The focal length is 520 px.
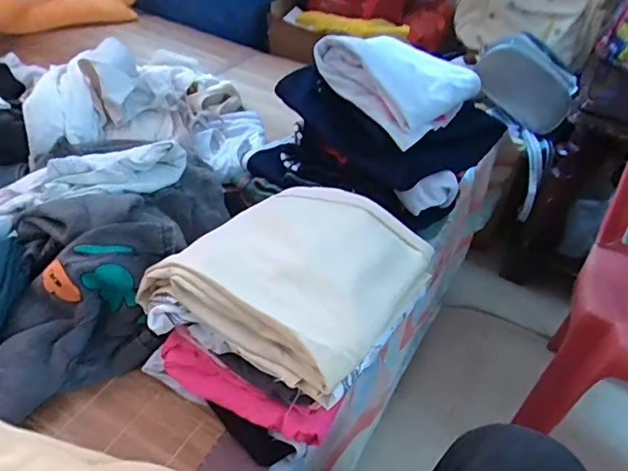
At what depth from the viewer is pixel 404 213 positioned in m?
0.71

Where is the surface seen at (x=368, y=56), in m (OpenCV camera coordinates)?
(0.067, -0.221, 0.639)

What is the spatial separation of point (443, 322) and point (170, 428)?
77.7 cm

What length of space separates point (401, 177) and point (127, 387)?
39.8 centimetres

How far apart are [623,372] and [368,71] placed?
522mm

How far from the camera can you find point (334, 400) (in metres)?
0.42

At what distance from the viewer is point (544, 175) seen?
1061mm

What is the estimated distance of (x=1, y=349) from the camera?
0.49 meters

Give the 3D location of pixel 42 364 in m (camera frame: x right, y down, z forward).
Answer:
(-0.253, 0.120, 0.484)

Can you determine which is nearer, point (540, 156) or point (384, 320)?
point (384, 320)

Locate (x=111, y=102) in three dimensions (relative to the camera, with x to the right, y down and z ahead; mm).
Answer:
(-300, -197, 768)

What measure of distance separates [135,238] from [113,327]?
3.92 inches

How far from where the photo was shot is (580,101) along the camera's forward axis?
98.4 cm

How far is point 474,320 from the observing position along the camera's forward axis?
1.11 m

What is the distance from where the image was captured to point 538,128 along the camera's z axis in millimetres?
1173

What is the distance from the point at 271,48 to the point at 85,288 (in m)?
1.07

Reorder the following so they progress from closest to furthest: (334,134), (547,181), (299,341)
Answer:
(299,341), (334,134), (547,181)

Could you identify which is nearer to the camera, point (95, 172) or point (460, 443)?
point (460, 443)

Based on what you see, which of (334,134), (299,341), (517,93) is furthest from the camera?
(517,93)

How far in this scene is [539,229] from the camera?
111.7cm

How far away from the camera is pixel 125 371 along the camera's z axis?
0.54 meters

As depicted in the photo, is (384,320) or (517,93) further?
(517,93)

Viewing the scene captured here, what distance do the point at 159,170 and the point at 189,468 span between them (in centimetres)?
35.5
